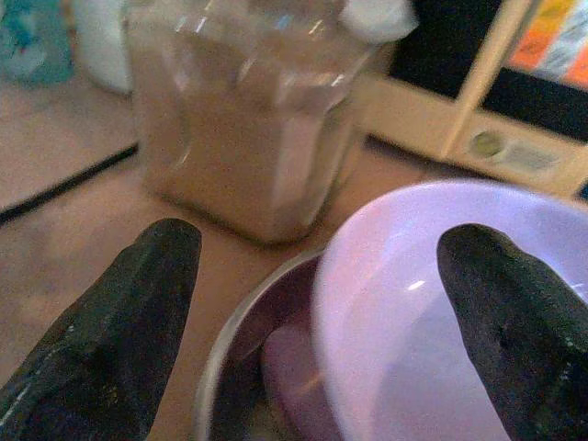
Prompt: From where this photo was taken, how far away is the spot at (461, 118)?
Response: Maybe 0.257 m.

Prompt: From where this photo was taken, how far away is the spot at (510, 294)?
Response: Maybe 0.069 m.

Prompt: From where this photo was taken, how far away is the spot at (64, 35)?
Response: Maybe 0.309 m.

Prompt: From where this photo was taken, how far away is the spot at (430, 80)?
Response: Maybe 0.252 m.

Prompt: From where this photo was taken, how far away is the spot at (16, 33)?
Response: Maybe 0.280 m.

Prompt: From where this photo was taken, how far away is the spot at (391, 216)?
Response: Maybe 0.156 m.

